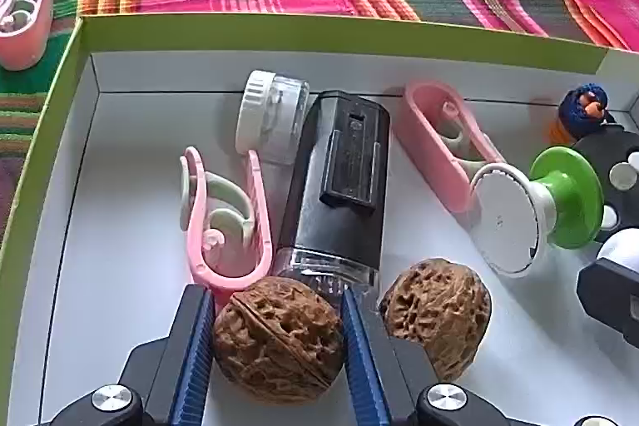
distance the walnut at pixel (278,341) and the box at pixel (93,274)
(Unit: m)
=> Looks like 0.062 meters.
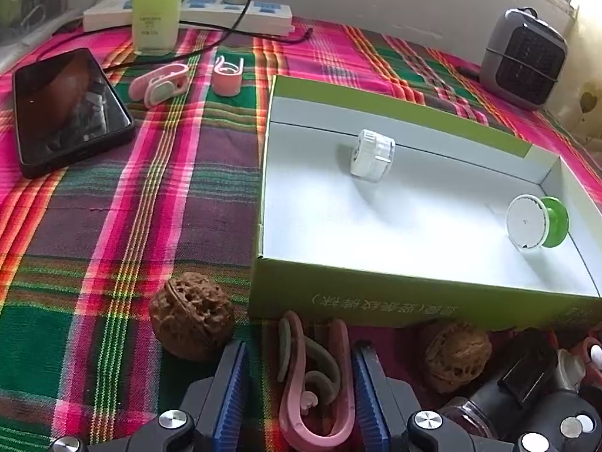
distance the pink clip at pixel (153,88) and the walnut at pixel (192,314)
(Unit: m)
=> Looks like 0.173 meters.
